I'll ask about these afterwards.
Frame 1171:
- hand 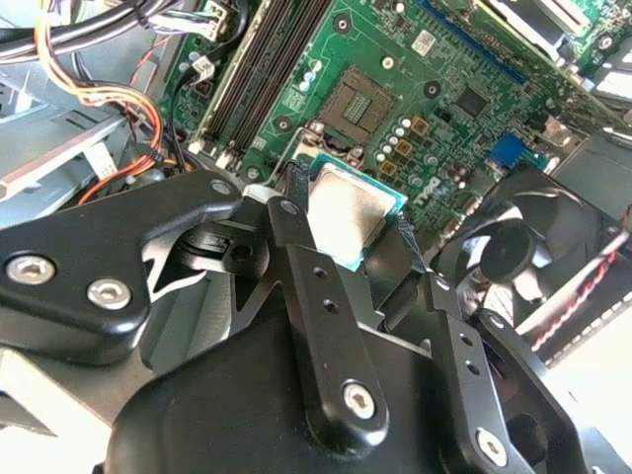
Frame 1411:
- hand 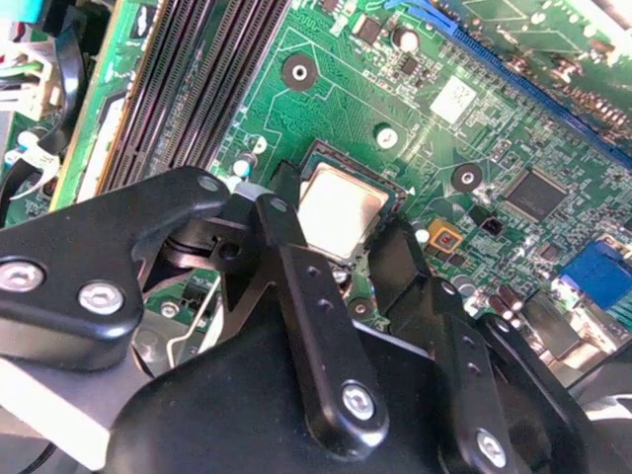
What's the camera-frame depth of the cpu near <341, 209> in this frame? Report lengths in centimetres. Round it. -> 15
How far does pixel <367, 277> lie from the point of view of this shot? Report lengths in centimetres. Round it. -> 17
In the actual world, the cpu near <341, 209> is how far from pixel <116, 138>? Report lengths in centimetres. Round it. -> 8
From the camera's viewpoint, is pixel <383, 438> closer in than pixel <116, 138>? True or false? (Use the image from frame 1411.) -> true
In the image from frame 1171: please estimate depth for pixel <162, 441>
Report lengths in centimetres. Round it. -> 5
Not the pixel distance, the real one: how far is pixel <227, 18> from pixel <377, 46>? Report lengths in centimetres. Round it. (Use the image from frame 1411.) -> 5
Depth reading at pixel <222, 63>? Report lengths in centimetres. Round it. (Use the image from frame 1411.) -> 12
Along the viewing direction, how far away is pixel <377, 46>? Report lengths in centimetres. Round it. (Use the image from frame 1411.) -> 13
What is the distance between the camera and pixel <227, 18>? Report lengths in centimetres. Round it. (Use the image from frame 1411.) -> 12
